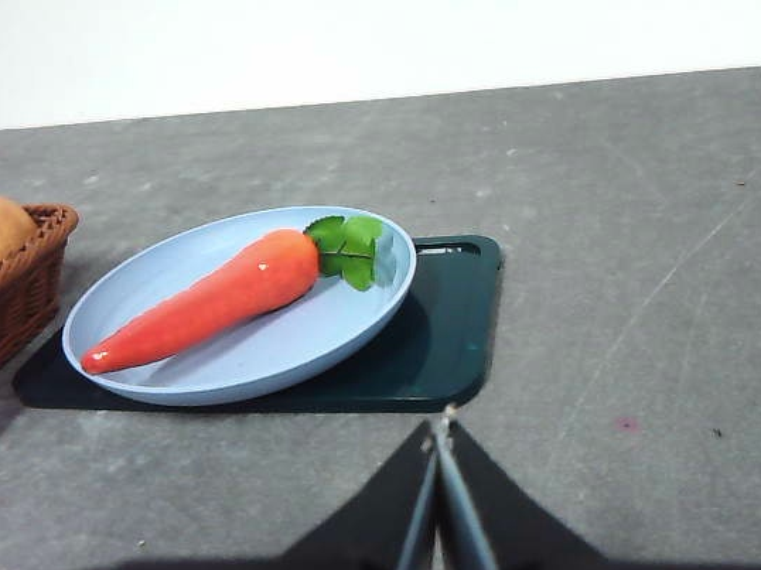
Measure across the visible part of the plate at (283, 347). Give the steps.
True size ≈ 18.7 cm
Edges: (68, 361), (415, 254)
Apparent size = √((415 − 68)² + (361 − 254)²) = 363 px
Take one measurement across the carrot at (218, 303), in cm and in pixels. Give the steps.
True size ≈ 13.1 cm
Edges: (106, 371), (316, 245)
Apparent size = √((316 − 106)² + (371 − 245)²) = 245 px
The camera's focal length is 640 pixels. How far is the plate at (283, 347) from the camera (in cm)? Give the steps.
Depth = focal length × true size / apparent size = 640 × 18.7 / 363 = 33.0 cm
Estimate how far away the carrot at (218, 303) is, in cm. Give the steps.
Depth = focal length × true size / apparent size = 640 × 13.1 / 245 = 34.2 cm
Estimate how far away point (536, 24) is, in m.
0.680
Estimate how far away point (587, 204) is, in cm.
46.5
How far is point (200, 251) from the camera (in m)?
0.427
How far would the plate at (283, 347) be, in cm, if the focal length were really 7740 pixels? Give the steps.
Depth = focal length × true size / apparent size = 7740 × 18.7 / 363 = 398.7 cm
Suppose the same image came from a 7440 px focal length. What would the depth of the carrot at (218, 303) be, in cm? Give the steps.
Depth = focal length × true size / apparent size = 7440 × 13.1 / 245 = 397.8 cm
